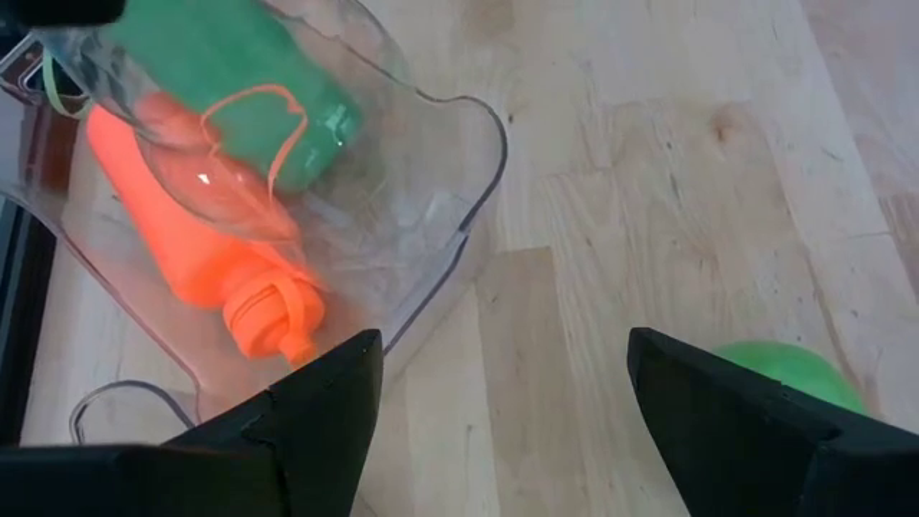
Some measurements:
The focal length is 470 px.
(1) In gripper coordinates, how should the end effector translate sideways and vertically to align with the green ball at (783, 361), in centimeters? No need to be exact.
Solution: 12cm right / 5cm down
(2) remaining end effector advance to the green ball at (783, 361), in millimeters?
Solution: 68mm
